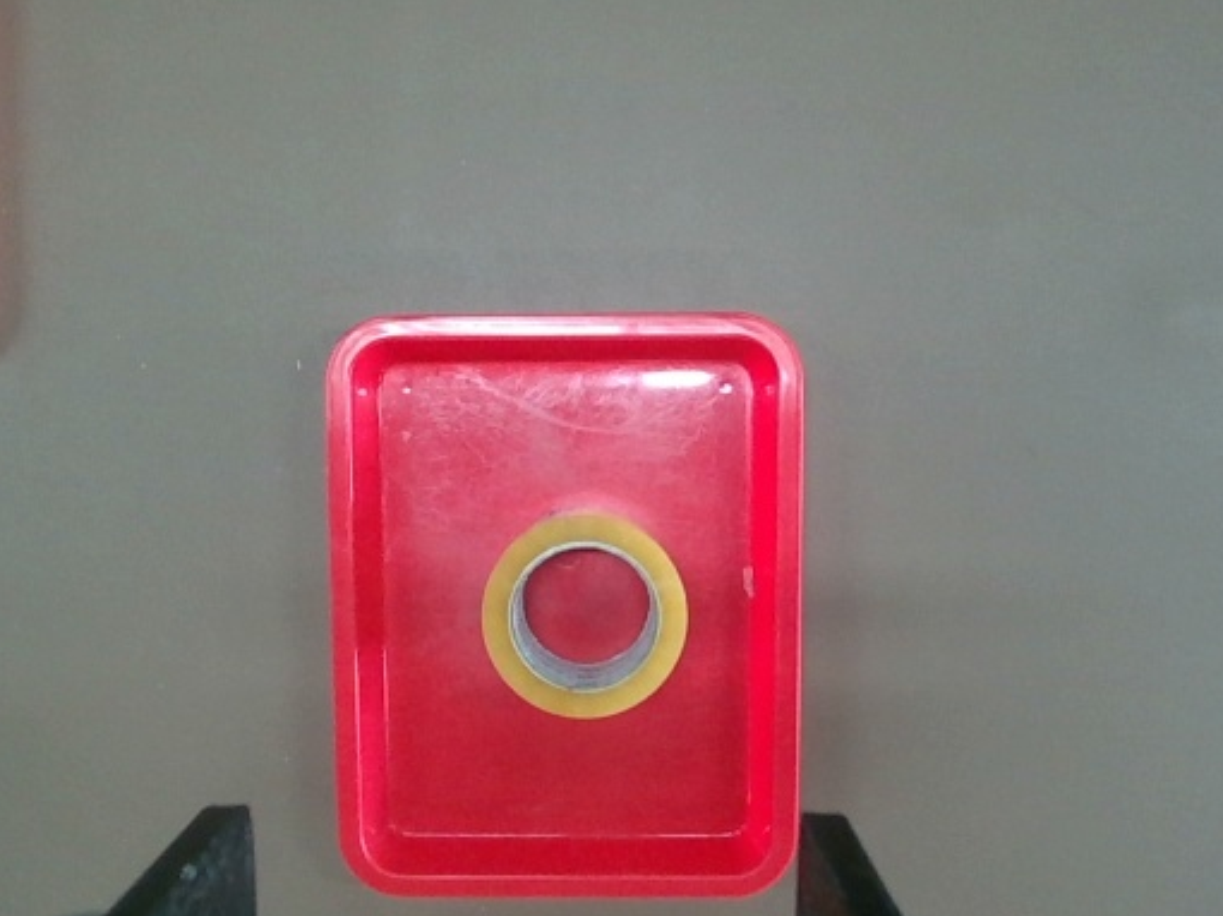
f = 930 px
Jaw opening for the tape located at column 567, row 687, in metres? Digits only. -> 0.110
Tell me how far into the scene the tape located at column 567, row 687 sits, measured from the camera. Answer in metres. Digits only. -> 0.508
